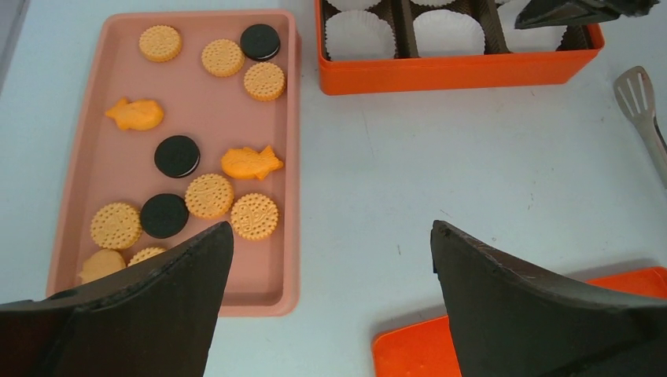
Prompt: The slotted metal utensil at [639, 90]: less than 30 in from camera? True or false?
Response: true

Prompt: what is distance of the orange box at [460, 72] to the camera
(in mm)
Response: 382

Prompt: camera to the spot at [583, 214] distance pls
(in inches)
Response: 14.7

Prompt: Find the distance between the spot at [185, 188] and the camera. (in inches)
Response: 14.0

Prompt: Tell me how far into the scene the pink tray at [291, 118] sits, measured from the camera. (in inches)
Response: 14.3

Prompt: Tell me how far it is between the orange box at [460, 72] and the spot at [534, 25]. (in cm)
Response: 8.1

